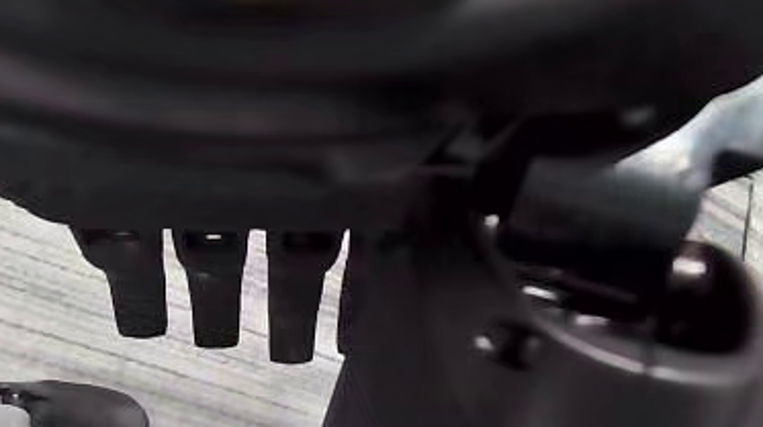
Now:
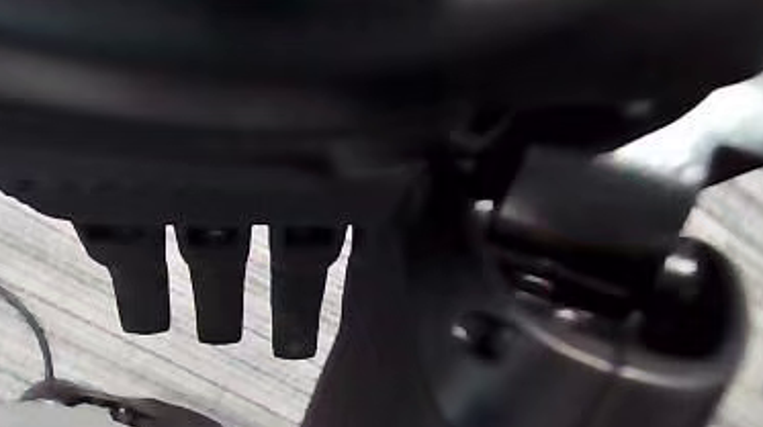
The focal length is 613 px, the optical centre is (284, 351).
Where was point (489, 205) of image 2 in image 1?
on the gripper
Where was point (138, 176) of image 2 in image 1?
on the gripper
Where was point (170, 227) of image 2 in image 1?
on the gripper
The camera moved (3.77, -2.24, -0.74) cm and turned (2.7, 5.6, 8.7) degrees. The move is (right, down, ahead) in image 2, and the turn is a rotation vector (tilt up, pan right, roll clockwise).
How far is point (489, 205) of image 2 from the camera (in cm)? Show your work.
Same point in image 1: it moves with the camera, so can't triangulate
Depth by eye ~ 7.5 cm
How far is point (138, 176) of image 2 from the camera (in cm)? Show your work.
Same point in image 1: it moves with the camera, so can't triangulate
Depth by eye ~ 5.9 cm
